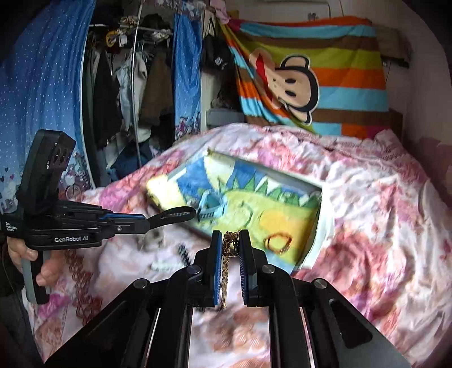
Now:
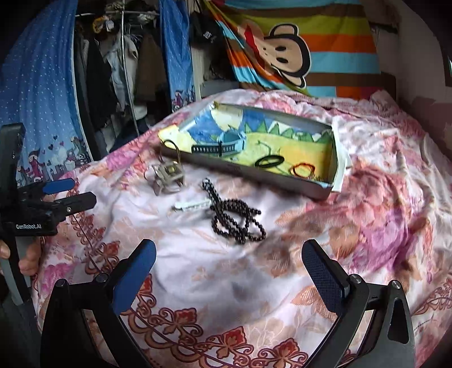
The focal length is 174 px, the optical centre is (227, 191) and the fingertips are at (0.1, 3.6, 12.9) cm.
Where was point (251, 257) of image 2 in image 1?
[205, 327]
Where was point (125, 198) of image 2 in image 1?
[110, 250]
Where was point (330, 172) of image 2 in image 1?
[307, 245]
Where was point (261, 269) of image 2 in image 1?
[206, 341]
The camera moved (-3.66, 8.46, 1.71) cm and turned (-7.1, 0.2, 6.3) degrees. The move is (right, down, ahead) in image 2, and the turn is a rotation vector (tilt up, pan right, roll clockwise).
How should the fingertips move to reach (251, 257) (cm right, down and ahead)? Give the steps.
Match in image 1: (205, 327)
Lens distortion: too large to triangulate
Depth ≈ 17.0 cm
Right of the camera ≈ 2.5 cm
Down from the camera ≈ 6.9 cm
From the fingertips = (right, down, depth) - fingertips = (2.5, 6.9, 17.0) - (0.1, 3.6, 12.9) = (2.4, 3.3, 4.1) cm
Between the fingers? no
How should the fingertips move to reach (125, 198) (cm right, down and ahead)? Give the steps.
Match in image 1: (110, 250)
Lens distortion: too large to triangulate
Depth ≈ 23.7 cm
Right of the camera ≈ -15.9 cm
Down from the camera ≈ 1.2 cm
From the fingertips = (right, down, depth) - fingertips = (-15.9, 1.2, 23.7) - (0.1, 3.6, 12.9) = (-16.0, -2.4, 10.8) cm
Between the fingers? no
